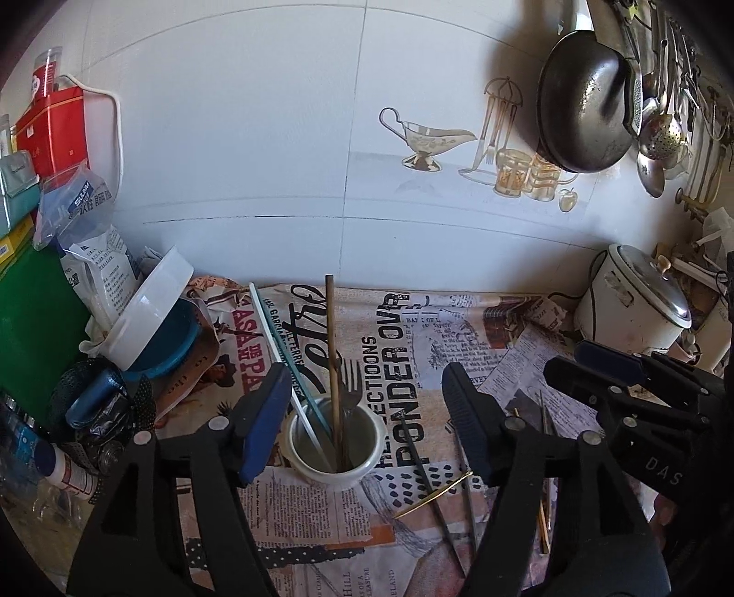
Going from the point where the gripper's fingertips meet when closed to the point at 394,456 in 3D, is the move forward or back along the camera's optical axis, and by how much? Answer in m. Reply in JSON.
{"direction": "forward", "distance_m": 0.173}

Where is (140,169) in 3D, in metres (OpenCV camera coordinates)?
(-0.328, -0.182, 0.276)

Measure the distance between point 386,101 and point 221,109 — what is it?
20.4 centimetres

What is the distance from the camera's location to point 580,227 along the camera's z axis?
1.379 feet

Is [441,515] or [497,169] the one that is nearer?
[441,515]

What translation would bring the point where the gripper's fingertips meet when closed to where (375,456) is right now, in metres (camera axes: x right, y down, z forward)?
(0.006, 0.106, 0.088)

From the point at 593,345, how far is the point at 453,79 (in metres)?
0.326

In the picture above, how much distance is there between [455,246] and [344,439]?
0.325 metres

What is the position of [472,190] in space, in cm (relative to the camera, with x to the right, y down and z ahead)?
(15.1, -15.2, 36.8)

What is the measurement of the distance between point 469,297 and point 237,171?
412 millimetres

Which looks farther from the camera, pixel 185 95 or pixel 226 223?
pixel 226 223

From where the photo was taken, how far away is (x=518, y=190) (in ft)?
1.213

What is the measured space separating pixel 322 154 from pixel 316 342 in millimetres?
271

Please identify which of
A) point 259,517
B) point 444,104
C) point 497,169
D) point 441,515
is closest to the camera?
point 259,517

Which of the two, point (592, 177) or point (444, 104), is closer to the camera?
point (444, 104)

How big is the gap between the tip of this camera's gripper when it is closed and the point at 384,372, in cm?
28.0

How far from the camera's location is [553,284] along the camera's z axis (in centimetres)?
50.7

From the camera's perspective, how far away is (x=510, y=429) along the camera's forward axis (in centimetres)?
7.2

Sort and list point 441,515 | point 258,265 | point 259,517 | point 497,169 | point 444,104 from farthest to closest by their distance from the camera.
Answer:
point 258,265 → point 497,169 → point 444,104 → point 441,515 → point 259,517

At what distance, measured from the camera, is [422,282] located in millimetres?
471

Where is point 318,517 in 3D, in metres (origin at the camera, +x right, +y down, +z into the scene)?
(-0.054, 0.241, 0.234)

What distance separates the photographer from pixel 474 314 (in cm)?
51.3

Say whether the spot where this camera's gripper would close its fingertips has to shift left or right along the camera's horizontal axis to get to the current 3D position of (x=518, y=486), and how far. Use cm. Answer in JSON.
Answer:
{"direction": "right", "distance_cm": 3.8}

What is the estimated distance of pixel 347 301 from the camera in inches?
17.19

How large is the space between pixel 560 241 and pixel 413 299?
0.313m

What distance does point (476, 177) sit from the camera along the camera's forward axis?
35.5 cm

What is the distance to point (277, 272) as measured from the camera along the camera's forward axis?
427mm
